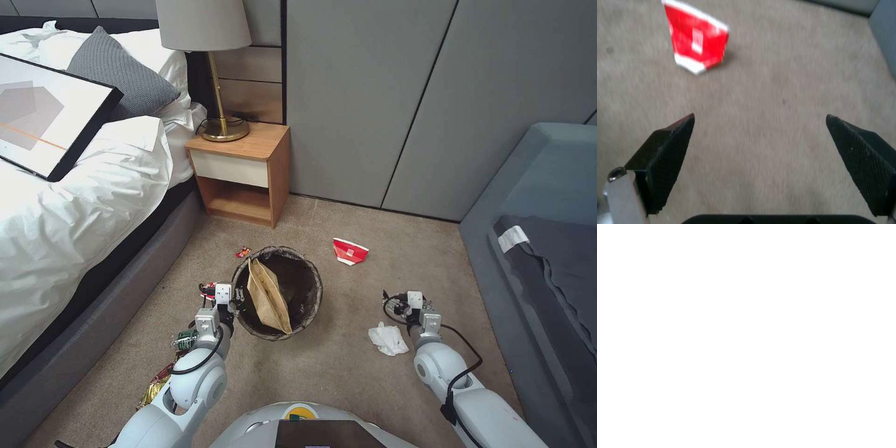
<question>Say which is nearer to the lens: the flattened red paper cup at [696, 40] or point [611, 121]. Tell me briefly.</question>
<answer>Point [611, 121] is nearer the lens.</answer>
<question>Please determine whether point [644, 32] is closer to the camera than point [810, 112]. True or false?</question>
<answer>false</answer>
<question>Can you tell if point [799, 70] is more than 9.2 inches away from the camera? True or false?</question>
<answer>true</answer>
